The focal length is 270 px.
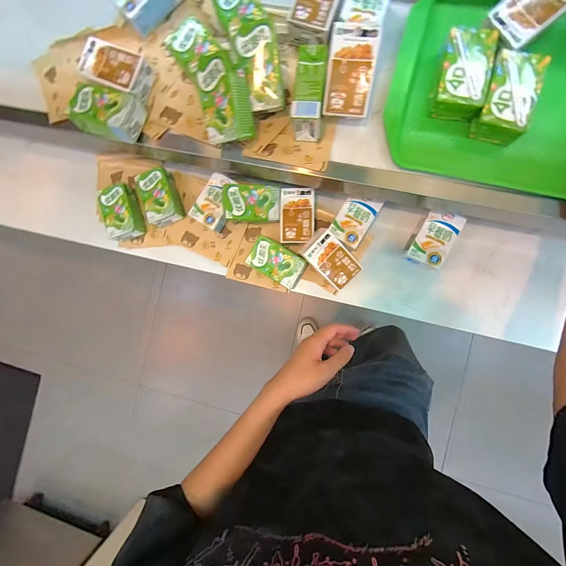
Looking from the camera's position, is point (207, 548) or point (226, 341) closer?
point (207, 548)

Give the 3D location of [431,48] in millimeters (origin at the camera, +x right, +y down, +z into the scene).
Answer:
(232, -364, 420)

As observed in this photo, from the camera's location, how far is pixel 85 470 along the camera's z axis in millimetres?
1548

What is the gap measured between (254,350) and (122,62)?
130.6cm

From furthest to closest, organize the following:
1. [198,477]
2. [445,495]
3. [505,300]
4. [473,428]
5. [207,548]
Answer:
[473,428] > [505,300] > [198,477] > [445,495] > [207,548]

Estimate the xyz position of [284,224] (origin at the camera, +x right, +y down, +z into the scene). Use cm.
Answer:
(0.3, -11.4, 53.1)

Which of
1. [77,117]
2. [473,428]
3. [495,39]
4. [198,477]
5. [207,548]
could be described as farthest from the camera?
[473,428]

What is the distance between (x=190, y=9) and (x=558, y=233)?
774 millimetres

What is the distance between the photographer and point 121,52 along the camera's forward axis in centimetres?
45.7

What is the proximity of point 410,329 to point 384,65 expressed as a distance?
1296 millimetres

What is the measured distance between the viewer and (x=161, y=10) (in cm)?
47.1

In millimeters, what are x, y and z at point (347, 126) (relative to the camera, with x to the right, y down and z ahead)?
(107, -260, 448)

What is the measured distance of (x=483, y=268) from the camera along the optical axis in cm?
52.4

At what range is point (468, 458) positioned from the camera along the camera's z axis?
1.229 metres

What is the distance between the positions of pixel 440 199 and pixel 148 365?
5.256 feet

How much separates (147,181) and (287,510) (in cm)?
61.4

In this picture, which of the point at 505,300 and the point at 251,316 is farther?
the point at 251,316

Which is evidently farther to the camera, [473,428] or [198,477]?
[473,428]

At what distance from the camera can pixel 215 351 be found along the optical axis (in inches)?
61.73

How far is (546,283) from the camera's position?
1.695 feet

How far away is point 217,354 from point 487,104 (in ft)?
4.969

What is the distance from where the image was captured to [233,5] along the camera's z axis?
430 millimetres

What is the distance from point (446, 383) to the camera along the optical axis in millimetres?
1359
